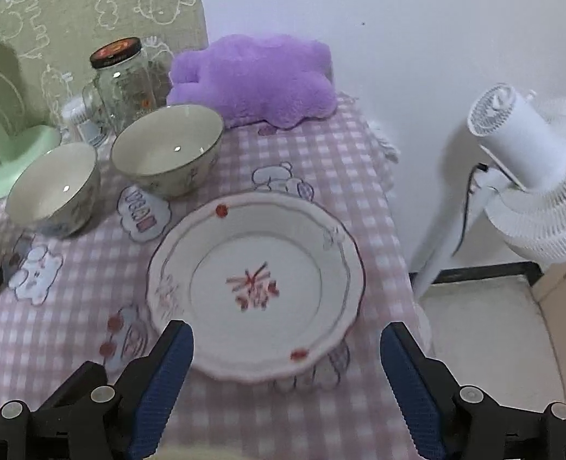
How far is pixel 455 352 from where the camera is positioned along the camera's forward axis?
93.2 cm

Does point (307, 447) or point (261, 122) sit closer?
point (307, 447)

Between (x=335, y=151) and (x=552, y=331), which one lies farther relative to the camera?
(x=552, y=331)

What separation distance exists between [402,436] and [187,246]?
24.1cm

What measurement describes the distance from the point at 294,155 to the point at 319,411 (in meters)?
0.28

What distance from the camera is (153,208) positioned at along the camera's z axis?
1.166ft

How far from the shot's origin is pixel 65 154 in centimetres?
33.5

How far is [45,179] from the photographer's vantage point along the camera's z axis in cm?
33.1

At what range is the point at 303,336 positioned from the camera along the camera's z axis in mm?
249

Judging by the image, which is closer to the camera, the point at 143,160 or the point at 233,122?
the point at 143,160

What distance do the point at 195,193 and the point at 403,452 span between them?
12.82 inches

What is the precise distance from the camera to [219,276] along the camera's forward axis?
292 mm

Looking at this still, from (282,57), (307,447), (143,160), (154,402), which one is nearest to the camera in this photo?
(154,402)

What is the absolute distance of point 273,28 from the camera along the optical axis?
421mm

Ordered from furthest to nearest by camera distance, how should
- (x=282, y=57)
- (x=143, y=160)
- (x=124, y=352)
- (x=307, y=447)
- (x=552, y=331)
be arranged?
(x=552, y=331) → (x=282, y=57) → (x=143, y=160) → (x=124, y=352) → (x=307, y=447)

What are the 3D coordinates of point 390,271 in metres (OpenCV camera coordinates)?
(0.098, 0.037, 0.295)

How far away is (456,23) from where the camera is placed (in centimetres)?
39.7

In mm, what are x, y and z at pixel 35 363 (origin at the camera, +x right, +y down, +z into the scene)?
(-244, 128, 242)

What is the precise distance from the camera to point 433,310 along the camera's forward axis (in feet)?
3.36

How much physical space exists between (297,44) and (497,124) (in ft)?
0.92

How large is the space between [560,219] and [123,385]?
505mm

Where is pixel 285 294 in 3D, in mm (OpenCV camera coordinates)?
(2, 54, 280)

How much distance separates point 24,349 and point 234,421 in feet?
0.76
